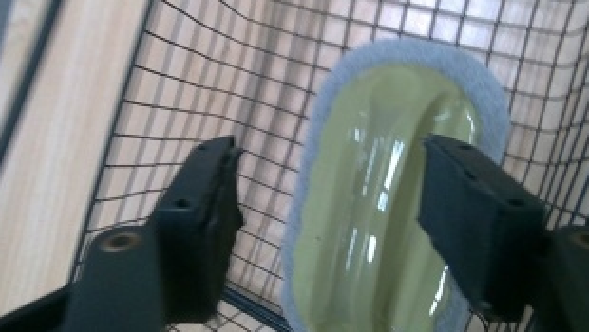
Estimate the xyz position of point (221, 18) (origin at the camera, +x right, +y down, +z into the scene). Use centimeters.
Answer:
(-3.9, -8.0, 21.7)

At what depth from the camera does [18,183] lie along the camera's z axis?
283 millimetres

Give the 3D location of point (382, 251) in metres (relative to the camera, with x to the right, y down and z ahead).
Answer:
(0.031, 0.030, 0.145)

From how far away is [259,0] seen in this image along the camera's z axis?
0.687ft

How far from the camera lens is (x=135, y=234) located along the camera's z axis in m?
0.072

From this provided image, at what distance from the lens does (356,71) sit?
0.559 feet

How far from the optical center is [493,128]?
0.494 feet

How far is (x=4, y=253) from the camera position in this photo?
11.38 inches

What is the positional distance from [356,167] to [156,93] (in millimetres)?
138

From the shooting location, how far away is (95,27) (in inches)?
10.05

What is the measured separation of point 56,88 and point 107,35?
5.4cm

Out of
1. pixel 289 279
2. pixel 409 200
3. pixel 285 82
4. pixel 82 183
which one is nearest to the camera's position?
pixel 409 200

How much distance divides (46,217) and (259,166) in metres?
0.164

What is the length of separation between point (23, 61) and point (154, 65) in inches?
4.68

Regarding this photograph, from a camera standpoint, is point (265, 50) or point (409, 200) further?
point (265, 50)

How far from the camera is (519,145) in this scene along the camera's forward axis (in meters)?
0.169

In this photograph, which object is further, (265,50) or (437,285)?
(265,50)

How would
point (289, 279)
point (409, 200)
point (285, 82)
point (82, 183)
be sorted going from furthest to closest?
point (82, 183), point (285, 82), point (289, 279), point (409, 200)

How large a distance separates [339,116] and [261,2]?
3.40 inches

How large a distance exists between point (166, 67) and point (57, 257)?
5.83 inches

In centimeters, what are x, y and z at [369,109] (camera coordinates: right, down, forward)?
(2.8, -2.2, 15.5)

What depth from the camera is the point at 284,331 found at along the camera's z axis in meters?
0.208

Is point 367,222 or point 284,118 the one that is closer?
point 367,222
